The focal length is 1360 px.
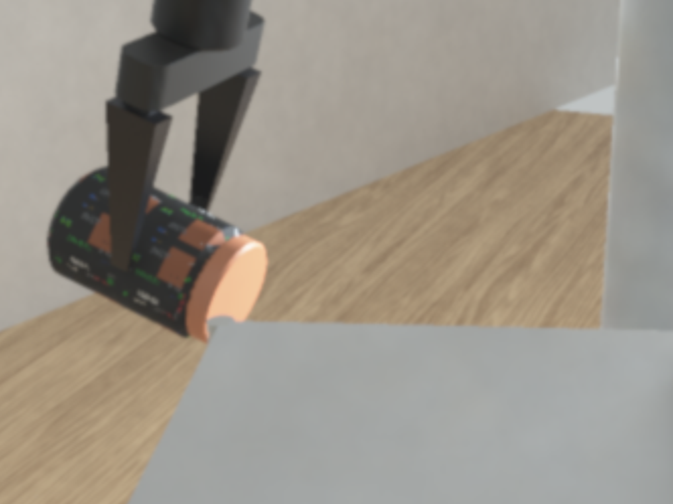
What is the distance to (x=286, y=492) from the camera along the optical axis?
1.732 feet

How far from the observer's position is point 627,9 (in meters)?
0.733

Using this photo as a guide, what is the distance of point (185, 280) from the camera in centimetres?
86.1

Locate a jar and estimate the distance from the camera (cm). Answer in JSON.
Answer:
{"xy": [167, 260], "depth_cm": 86.6}

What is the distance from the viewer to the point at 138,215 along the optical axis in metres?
0.840

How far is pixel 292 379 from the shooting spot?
24.41 inches

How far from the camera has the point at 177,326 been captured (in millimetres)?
880

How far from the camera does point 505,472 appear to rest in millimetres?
535

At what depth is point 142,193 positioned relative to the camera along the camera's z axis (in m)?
0.828
